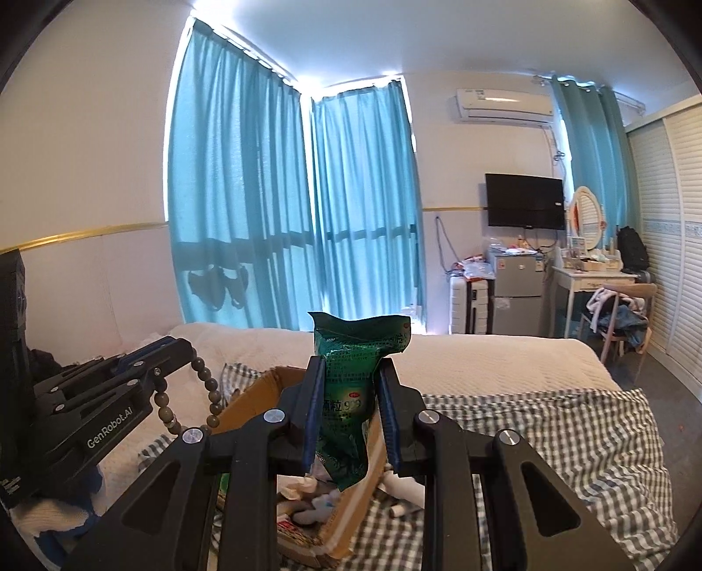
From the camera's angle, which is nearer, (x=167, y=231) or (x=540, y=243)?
(x=167, y=231)

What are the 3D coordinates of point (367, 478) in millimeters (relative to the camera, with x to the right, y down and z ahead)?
(20, 225, 274)

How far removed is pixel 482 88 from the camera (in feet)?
5.298

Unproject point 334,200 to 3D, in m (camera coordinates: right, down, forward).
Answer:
(-0.147, -0.838, 2.322)

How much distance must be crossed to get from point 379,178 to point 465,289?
1.193 m

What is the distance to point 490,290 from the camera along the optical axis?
1704 mm

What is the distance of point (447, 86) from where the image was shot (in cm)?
171.7

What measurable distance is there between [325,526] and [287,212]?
1.984 meters

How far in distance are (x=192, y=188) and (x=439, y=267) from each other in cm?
184.5

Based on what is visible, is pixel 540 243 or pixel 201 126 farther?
pixel 540 243

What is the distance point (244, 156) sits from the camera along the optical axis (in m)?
1.346

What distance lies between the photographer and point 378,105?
199.5cm

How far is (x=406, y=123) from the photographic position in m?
1.958

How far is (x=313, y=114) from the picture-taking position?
7.013ft

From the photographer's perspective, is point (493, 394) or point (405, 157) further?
point (405, 157)

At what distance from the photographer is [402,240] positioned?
2.252 metres

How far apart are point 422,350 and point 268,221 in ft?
4.413

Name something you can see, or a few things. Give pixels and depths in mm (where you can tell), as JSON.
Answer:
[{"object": "beads", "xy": [210, 387]}, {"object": "green snack packet", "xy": [353, 377], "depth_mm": 102}, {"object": "checked cloth", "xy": [570, 431]}]
